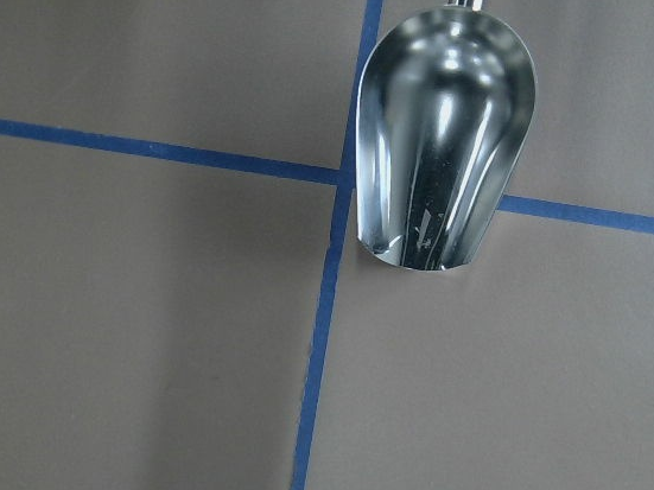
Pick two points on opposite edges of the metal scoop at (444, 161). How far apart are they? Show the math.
Real size ~ 14.5 cm
Edges: (441, 269), (449, 4)
Apparent size = sqrt((449 - 441)**2 + (269 - 4)**2) = 265 px
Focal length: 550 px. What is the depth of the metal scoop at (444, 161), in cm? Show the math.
Depth = focal length * real size / apparent size = 550 * 14.5 / 265 = 30.1 cm
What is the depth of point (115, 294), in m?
0.355
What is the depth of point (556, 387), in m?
0.342
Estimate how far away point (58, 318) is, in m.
0.358
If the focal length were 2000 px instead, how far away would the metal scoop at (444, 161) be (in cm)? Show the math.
Depth = focal length * real size / apparent size = 2000 * 14.5 / 265 = 109.4 cm
